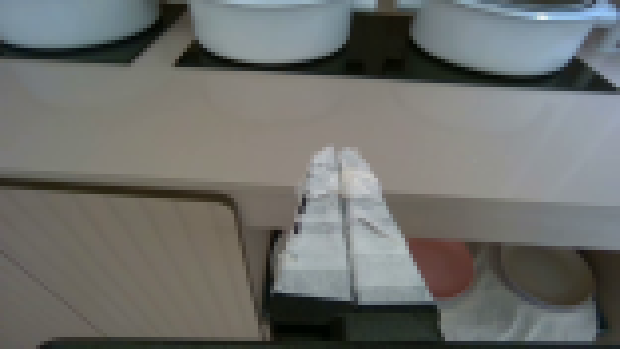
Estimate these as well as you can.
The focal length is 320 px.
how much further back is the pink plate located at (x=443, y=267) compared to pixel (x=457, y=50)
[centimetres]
From the viewpoint, the pink plate located at (x=443, y=267) is farther than pixel (x=457, y=50) by approximately 18.1 cm.

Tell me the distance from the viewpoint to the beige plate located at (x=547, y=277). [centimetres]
The z-distance from the camera to the beige plate located at (x=547, y=277) is 75.4 cm.

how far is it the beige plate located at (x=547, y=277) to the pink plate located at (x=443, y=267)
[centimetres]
The distance separating the beige plate located at (x=547, y=277) and the pink plate located at (x=443, y=267) is roughly 25.5 cm.

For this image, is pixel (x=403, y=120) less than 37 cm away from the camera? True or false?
False.

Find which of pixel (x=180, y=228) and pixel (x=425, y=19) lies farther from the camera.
Measured from the camera, the farther of pixel (x=180, y=228) and pixel (x=425, y=19) is pixel (x=425, y=19).

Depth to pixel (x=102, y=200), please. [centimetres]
The z-distance from the camera to pixel (x=102, y=200) is 38.4 cm.

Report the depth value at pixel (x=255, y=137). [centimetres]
The estimated depth of pixel (x=255, y=137) from the camera is 42.3 cm.

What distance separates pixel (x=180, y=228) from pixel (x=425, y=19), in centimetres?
The distance separating pixel (x=180, y=228) and pixel (x=425, y=19) is roughly 57.1 cm.

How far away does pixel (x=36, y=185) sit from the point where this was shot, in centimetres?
Pixel (x=36, y=185) sits 38.0 cm from the camera.

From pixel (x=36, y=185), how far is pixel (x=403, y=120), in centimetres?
distance from pixel (x=36, y=185) to pixel (x=403, y=120) is roughly 49.2 cm

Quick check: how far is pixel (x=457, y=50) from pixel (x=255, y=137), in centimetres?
distance from pixel (x=457, y=50) to pixel (x=255, y=137) is roughly 41.2 cm

